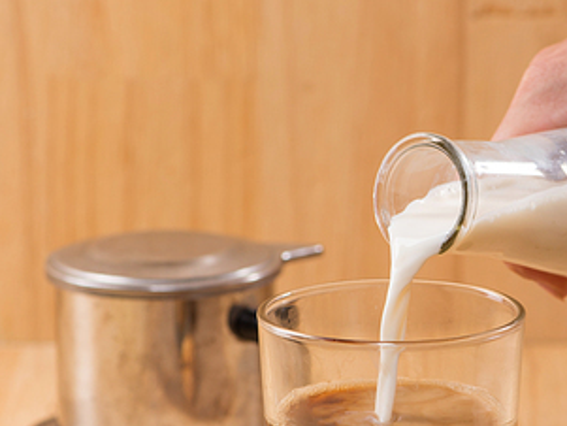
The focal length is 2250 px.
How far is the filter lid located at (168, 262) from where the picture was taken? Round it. 84 centimetres.
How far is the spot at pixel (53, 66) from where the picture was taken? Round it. 101 centimetres.
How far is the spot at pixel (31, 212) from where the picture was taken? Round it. 103 centimetres.
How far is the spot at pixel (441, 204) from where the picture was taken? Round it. 64 centimetres.
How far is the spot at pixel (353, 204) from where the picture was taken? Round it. 103 centimetres.
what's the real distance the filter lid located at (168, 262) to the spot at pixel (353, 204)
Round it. I get 20 centimetres.
